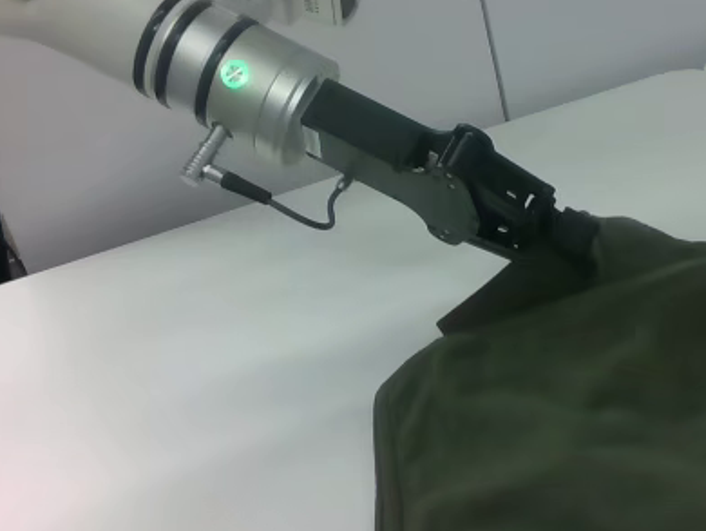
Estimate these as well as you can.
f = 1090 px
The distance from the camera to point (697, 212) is 63 centimetres.
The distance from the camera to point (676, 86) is 86 centimetres.
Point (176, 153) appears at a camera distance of 86 centimetres.
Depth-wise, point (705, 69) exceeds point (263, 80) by 35 centimetres.
